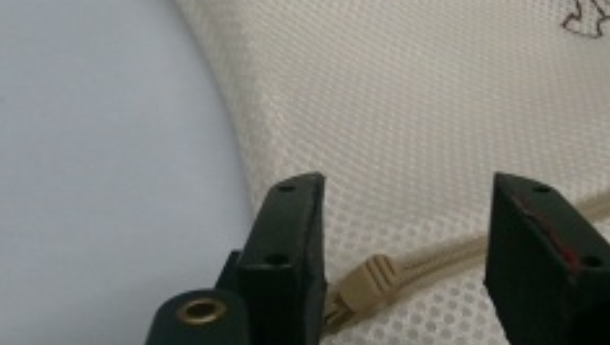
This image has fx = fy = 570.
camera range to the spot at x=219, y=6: 20.8 centimetres
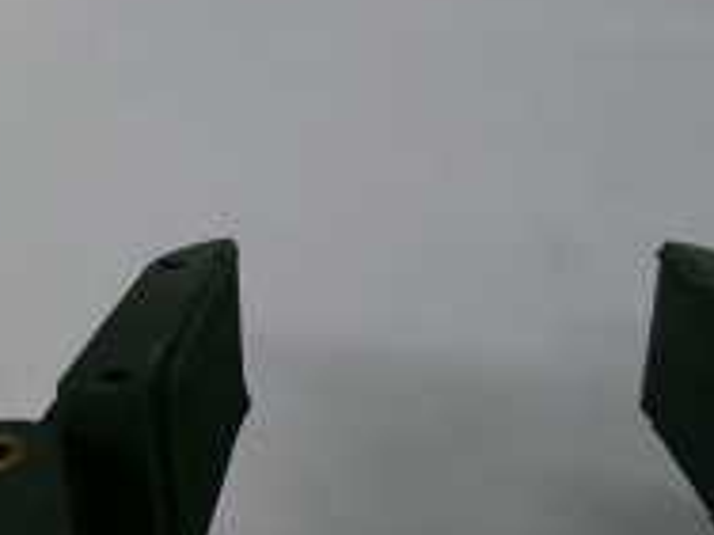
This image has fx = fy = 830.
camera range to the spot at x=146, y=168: 18.8 centimetres
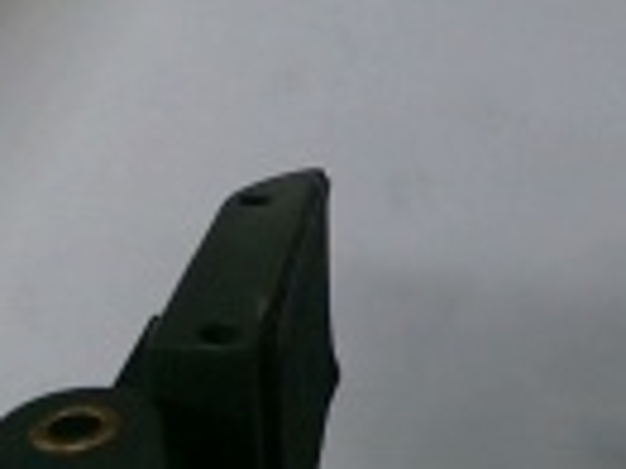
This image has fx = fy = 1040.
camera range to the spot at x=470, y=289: 14.0 centimetres
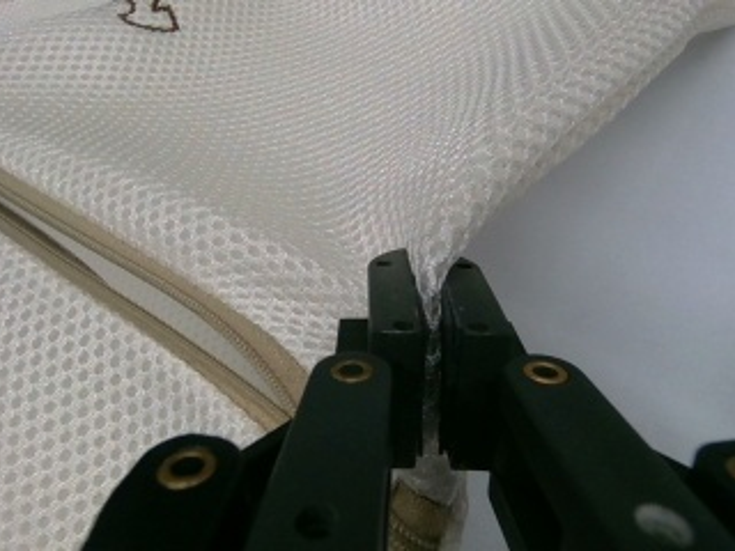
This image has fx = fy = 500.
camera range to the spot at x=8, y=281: 16.2 centimetres
